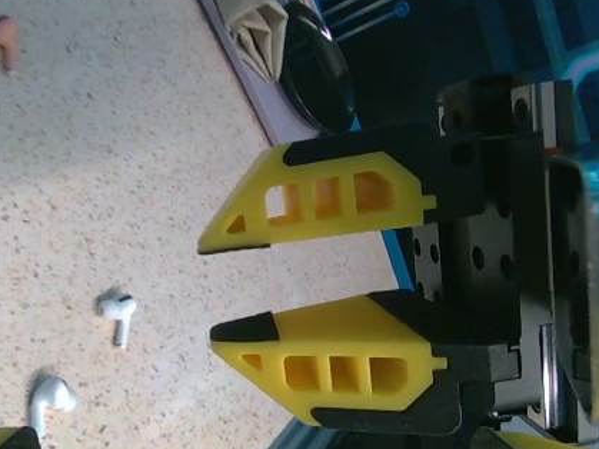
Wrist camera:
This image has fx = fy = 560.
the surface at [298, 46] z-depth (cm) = 59.8
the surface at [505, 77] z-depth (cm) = 16.1
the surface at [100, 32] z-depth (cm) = 38.2
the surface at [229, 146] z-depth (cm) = 48.1
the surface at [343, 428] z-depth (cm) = 15.4
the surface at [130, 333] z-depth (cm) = 34.0
